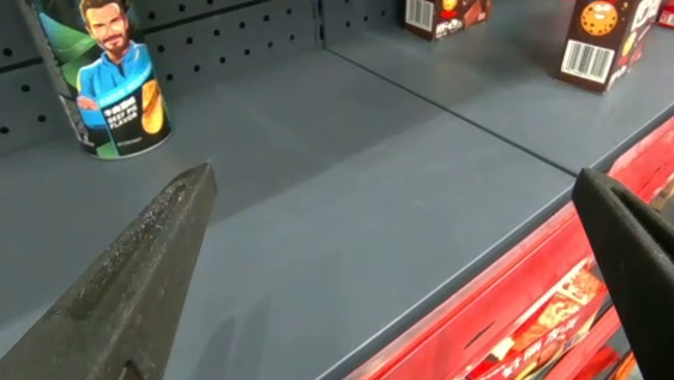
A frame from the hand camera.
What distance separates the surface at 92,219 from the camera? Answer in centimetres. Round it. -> about 34 cm
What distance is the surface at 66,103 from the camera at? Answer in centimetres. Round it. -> about 37 cm
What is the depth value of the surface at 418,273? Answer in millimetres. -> about 284 mm
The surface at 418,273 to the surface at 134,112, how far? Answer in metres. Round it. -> about 0.26 m
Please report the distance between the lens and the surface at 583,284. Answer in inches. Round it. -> about 24 in
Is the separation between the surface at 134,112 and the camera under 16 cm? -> no
